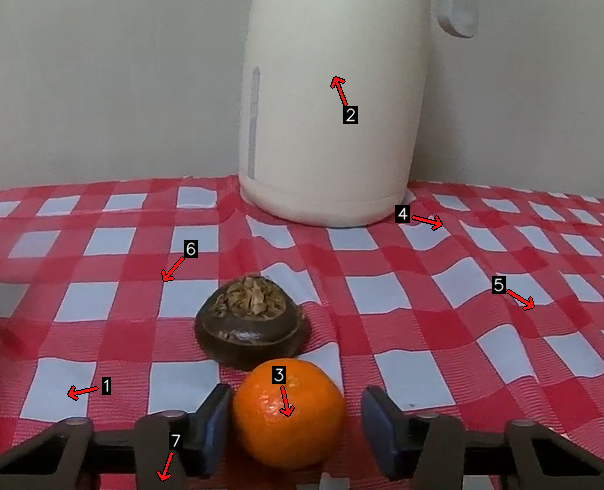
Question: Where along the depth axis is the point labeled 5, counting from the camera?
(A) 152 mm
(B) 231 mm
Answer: B

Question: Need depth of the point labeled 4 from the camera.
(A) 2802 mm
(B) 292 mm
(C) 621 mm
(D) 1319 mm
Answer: B

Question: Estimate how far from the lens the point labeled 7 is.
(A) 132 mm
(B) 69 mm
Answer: B

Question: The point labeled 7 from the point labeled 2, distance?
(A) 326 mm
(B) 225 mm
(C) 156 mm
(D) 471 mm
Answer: B

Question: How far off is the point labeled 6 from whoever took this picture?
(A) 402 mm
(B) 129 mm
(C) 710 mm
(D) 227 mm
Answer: D

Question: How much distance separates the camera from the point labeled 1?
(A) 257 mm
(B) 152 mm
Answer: B

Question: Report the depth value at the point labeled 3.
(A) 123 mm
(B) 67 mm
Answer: A

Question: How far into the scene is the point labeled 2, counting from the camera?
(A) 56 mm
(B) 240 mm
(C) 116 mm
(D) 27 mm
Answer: B

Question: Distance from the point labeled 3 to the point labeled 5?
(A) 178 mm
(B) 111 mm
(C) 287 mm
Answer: A

